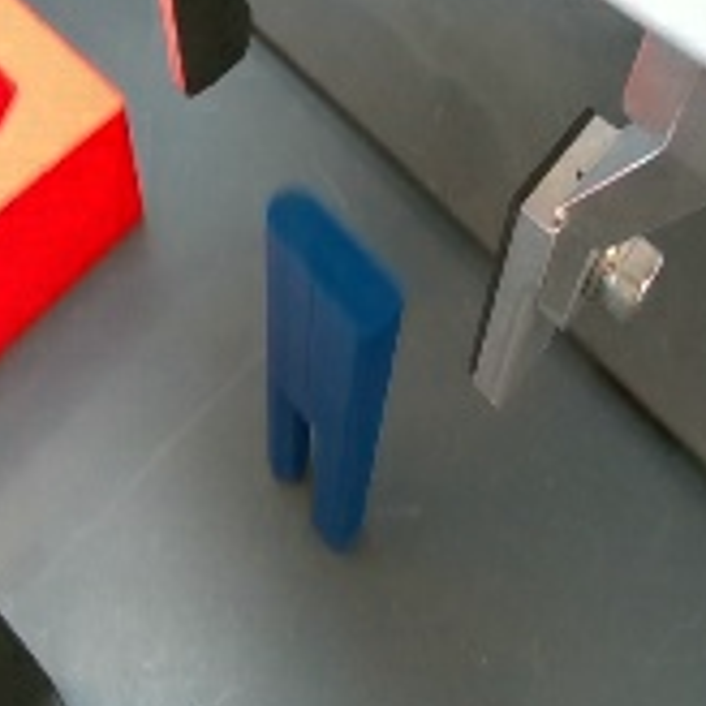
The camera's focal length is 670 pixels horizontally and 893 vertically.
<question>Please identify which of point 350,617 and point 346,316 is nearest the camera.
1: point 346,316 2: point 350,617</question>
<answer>1: point 346,316</answer>
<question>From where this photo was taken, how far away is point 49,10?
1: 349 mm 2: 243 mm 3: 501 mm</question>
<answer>1: 349 mm</answer>
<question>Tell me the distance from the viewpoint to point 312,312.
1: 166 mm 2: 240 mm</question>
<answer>1: 166 mm</answer>
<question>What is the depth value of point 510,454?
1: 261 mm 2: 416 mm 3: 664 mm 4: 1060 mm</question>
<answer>1: 261 mm</answer>
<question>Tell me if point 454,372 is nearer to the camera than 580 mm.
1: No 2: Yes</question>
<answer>2: Yes</answer>
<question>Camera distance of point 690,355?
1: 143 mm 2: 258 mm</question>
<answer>2: 258 mm</answer>
